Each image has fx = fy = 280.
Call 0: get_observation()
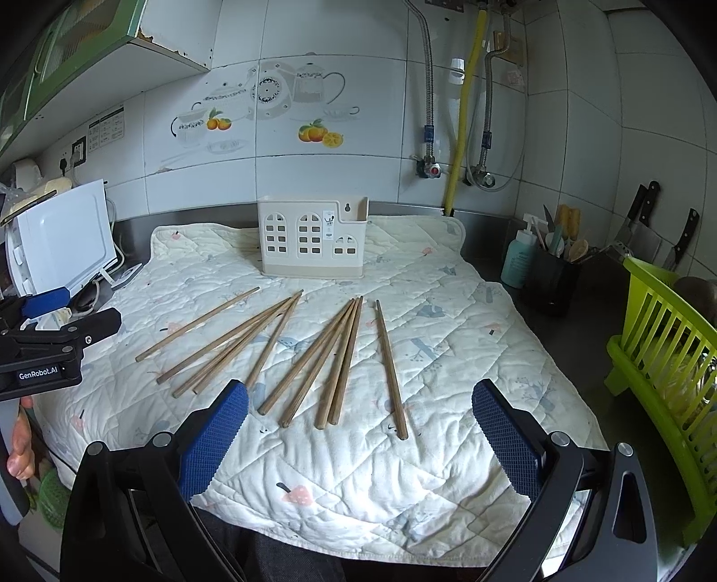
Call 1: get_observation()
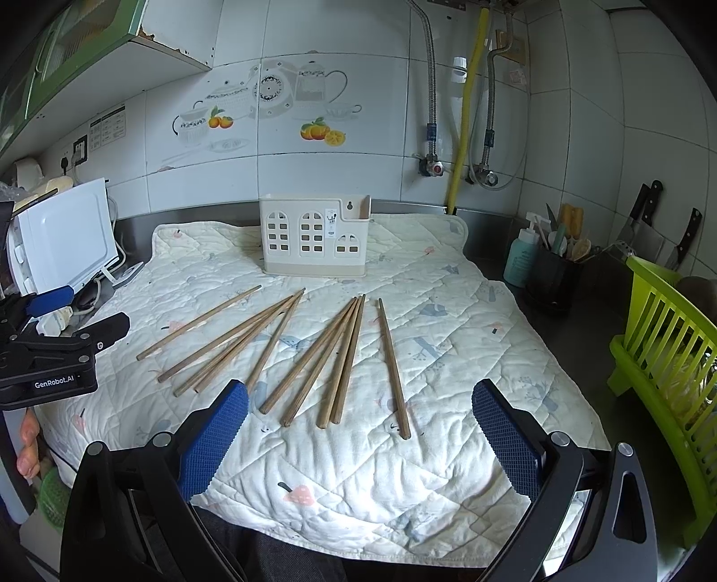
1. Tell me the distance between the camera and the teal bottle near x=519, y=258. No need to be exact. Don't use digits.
fifty centimetres
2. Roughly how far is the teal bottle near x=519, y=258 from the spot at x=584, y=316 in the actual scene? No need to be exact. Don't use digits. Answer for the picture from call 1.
nineteen centimetres
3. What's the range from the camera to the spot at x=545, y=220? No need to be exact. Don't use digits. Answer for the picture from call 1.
forty-six centimetres
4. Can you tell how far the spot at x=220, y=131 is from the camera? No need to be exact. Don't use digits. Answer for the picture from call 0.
forty-nine centimetres
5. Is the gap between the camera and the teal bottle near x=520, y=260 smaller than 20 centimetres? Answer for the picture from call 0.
no
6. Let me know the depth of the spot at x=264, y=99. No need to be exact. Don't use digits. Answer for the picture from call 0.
forty-six centimetres
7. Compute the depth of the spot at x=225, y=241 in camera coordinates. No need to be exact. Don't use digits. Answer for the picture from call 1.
fifty-nine centimetres
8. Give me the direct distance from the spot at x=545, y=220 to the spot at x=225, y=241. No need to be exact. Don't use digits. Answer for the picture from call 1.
seventy-two centimetres
